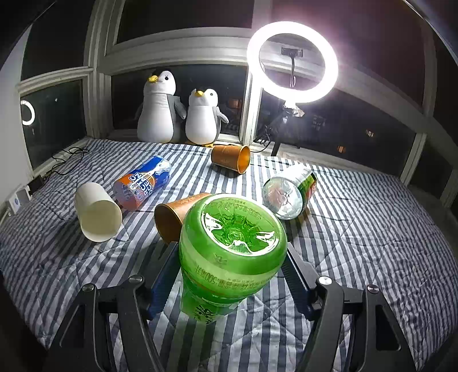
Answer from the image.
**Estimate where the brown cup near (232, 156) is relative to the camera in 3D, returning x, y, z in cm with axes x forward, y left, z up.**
[41.1, -0.6, 9.8]

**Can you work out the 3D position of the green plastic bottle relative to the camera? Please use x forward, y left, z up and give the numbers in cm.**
[9.0, -0.1, -2.3]

